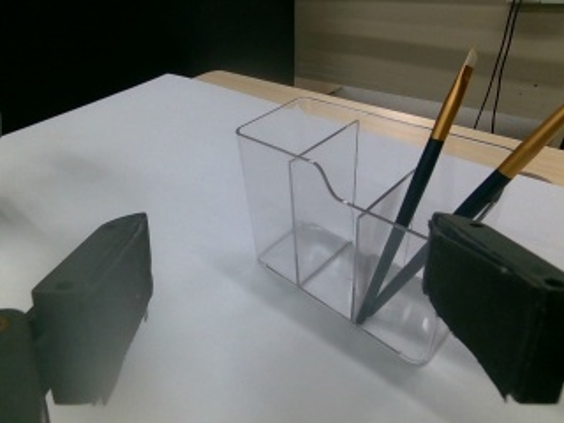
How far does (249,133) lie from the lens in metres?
0.22

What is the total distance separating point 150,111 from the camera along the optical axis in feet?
1.69

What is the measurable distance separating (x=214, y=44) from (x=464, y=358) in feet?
3.70

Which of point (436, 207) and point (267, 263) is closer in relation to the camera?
point (436, 207)

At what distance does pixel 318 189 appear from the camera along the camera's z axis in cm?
18.6

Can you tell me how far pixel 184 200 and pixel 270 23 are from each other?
114.1cm

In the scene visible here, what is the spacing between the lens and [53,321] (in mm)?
60

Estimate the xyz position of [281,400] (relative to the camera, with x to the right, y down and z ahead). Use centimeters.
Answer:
(-0.1, 9.6, 19.4)

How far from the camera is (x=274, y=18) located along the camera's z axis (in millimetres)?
1300

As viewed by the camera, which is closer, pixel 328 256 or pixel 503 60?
pixel 328 256

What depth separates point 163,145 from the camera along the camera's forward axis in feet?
1.41

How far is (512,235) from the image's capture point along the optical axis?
0.28 m

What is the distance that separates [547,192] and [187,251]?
283 mm

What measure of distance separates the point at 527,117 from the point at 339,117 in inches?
53.65

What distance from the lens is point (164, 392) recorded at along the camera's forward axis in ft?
0.65

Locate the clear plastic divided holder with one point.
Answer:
[349,256]

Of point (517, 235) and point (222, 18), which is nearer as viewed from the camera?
point (517, 235)

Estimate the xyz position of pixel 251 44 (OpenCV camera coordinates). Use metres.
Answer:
(-0.103, -0.550, 1.254)
